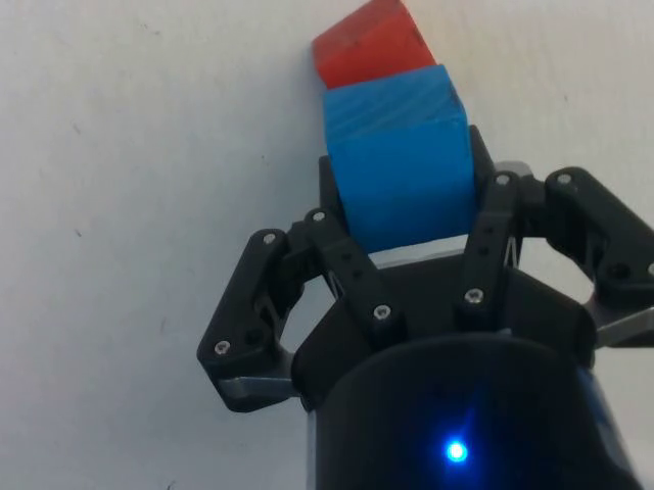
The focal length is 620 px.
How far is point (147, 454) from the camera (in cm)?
49.9
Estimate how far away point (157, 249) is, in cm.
39.6
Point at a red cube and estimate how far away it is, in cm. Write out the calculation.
Location: (370, 44)
Edges: (311, 55), (417, 29)
Size in the image = √((417 - 311)² + (55 - 29)²) = 109 px
Real size ≈ 5.4 cm
Depth = focal length · real size / size in the image = 620 · 5.4 / 109 = 30.7 cm
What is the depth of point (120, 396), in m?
0.464
